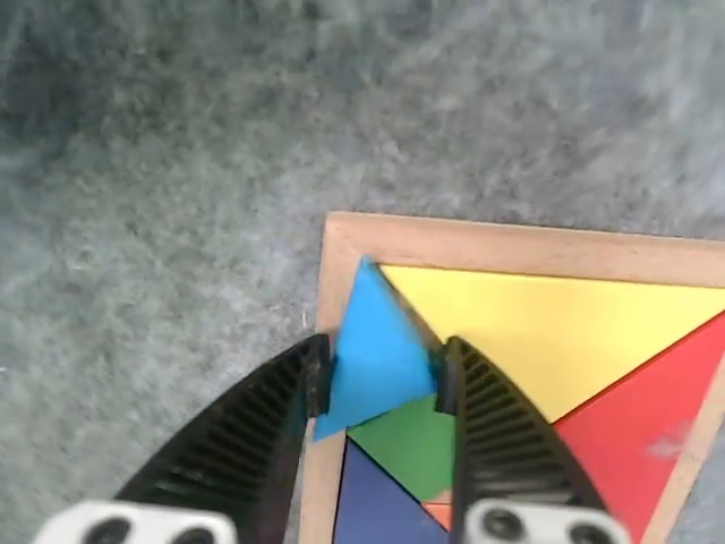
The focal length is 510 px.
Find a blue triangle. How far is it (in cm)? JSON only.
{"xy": [381, 374], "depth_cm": 12.1}
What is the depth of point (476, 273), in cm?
12.8
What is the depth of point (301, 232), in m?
0.124
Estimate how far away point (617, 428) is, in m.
0.149
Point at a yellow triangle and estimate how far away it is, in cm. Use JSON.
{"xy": [564, 337], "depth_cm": 13.7}
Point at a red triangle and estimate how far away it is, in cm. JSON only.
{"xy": [628, 433], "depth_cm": 15.0}
